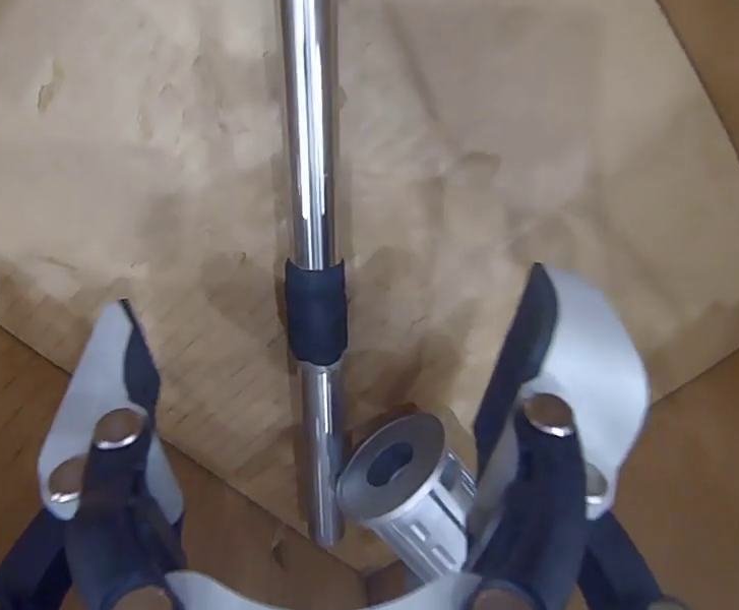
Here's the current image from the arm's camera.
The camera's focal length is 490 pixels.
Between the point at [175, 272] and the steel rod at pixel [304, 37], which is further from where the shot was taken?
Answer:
The point at [175, 272] is more distant.
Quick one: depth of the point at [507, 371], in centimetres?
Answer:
Close to 9.6cm.
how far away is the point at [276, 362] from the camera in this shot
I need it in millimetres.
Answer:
184mm.
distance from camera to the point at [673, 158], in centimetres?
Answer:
Roughly 15.7cm.
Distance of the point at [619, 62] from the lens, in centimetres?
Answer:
It's roughly 14.1cm from the lens.
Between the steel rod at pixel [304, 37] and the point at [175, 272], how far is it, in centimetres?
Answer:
Around 8.8cm.
